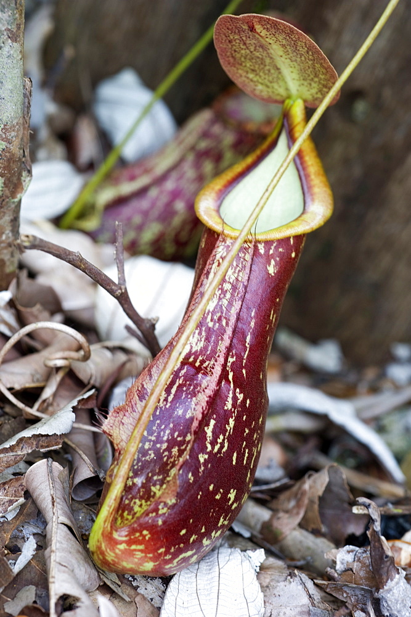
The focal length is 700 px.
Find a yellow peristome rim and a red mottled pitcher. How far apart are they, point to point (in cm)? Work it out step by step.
Yellow peristome rim: at (305, 174), depth ~ 23.2 cm
Red mottled pitcher: at (211, 369), depth ~ 20.1 cm
Difference across the image ~ 7.0 cm
Depth difference = 23.2 - 20.1 = 3.1 cm
Total distance = sqrt(difference across the image**2 + depth difference**2) = sqrt(7.0**2 + 3.1**2) = 7.7 cm
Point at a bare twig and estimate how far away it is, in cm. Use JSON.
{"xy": [101, 281], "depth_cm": 21.4}
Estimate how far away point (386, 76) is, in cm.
33.7
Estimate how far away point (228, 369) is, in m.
0.204
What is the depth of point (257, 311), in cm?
20.9
